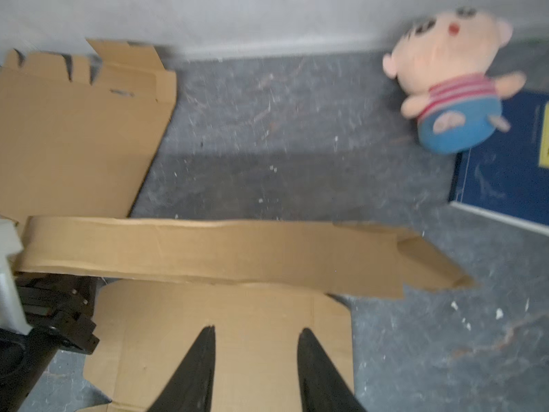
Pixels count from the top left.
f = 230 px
Input: Say whether the spot at [528, 63] sits closer to the lens than the spot at [506, 190] does. Answer yes or no.
Output: no
Input: Which is farther out, the spot at [431, 192] or the spot at [34, 258]?
Output: the spot at [431, 192]
Input: How far away from the viewer does the spot at [337, 319] sit (cm)?
Output: approx. 30.4 centimetres
Input: what is distance of the spot at [30, 283] to the camera
(Unit: cm)
Output: approx. 20.1 centimetres
Input: How far from the camera would you say the spot at [267, 237] is (cm)?
Output: approx. 17.3 centimetres
Input: dist the spot at [506, 190] to the spot at [267, 237] (cm)?
Output: approx. 34.1 centimetres
Input: What's the straight distance from the spot at [34, 258] over to the spot at [431, 192] (cm)?
Output: approx. 45.4 centimetres
